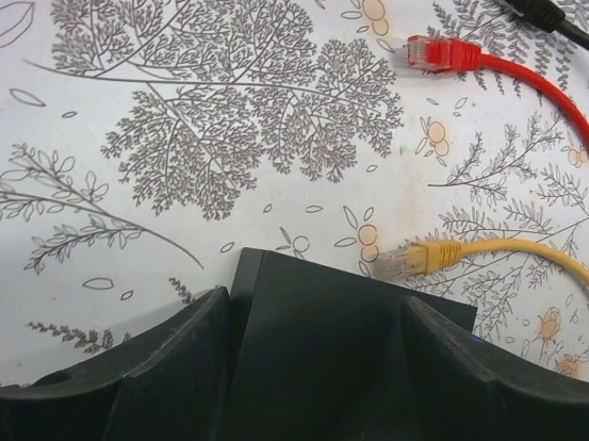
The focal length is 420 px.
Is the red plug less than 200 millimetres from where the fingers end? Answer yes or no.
yes
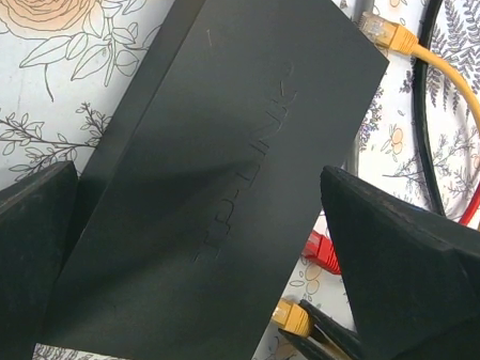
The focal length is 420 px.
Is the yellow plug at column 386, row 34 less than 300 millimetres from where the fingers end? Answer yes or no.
yes
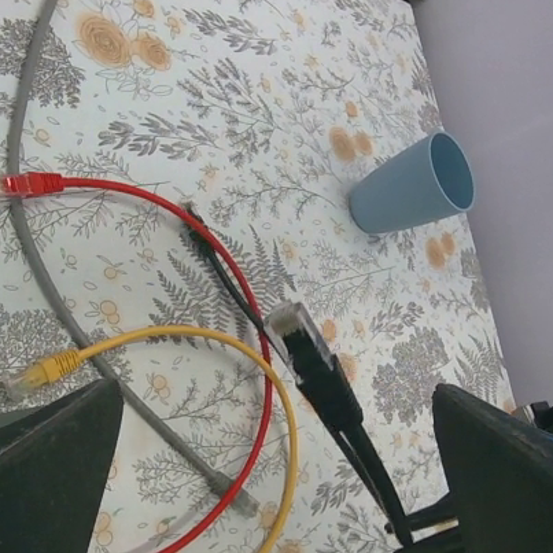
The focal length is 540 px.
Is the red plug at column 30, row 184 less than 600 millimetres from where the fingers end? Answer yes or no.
yes
